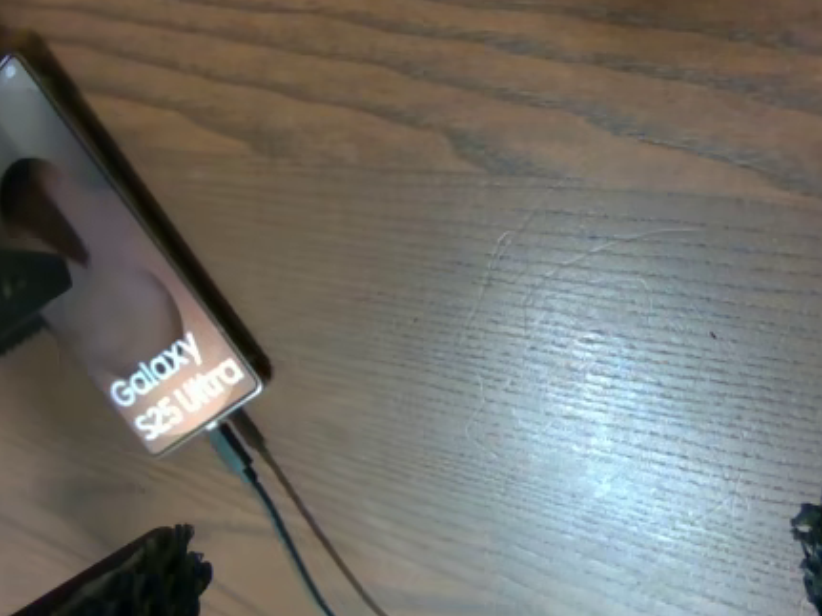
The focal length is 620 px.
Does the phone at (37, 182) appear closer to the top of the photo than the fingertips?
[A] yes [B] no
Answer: [A] yes
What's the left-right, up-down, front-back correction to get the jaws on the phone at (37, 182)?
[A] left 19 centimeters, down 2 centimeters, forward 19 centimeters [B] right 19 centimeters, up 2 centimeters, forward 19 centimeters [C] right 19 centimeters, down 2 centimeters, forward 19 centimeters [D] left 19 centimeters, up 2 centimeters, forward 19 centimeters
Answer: [D] left 19 centimeters, up 2 centimeters, forward 19 centimeters
